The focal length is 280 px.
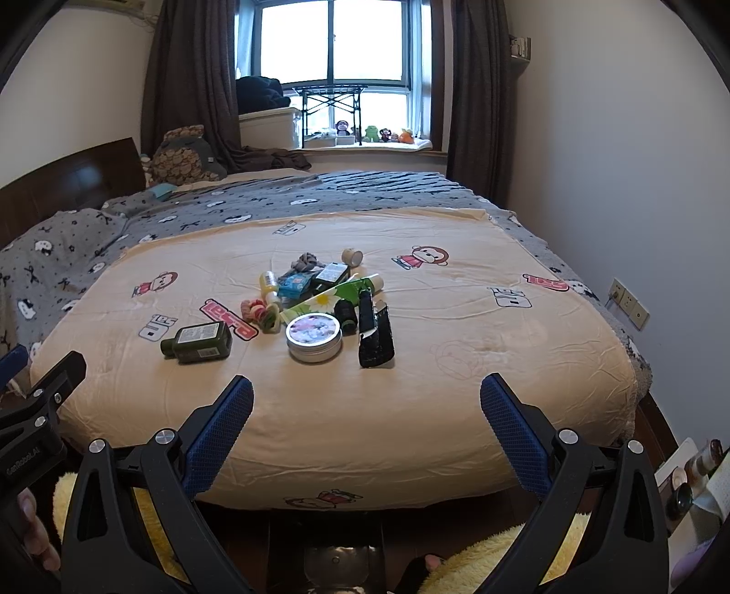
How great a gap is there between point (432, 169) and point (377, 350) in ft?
5.85

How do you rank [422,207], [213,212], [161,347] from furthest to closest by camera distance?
[213,212] → [422,207] → [161,347]

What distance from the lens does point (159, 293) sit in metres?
0.47

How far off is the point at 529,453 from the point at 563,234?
166.6 centimetres

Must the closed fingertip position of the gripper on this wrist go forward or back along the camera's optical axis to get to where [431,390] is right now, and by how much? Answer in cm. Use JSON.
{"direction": "forward", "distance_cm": 16.4}

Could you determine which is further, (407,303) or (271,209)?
(271,209)

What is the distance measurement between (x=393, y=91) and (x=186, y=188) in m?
1.91

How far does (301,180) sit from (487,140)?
47.43 inches

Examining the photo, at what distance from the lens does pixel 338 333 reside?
334 millimetres

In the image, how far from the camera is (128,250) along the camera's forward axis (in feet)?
2.15

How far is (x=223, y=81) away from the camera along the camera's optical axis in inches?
46.91

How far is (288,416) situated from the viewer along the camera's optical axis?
0.28 meters

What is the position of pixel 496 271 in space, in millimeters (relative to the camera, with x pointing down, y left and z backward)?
(-57, -260, -507)

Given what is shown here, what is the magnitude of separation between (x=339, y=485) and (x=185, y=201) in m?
1.33

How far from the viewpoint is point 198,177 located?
1.47 metres

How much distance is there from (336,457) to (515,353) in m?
0.26

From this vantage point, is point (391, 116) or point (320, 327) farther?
point (391, 116)

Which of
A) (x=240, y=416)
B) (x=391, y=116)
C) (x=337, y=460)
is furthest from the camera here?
(x=391, y=116)

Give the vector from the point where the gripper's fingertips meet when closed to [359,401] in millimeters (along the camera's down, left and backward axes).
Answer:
(72, 6, -158)

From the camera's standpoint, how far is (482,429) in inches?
10.48

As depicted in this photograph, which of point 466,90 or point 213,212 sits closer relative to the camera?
point 213,212

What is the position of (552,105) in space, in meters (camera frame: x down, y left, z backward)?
(-1.142, -1.109, -1.062)

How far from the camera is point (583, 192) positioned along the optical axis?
1041 millimetres

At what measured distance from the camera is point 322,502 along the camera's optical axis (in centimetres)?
31.5

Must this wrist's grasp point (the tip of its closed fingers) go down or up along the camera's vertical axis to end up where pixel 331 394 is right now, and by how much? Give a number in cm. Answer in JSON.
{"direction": "down", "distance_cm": 6.6}

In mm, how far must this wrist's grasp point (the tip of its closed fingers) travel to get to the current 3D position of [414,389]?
186

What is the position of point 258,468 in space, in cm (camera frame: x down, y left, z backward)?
(19.0, 12.0, -26.2)
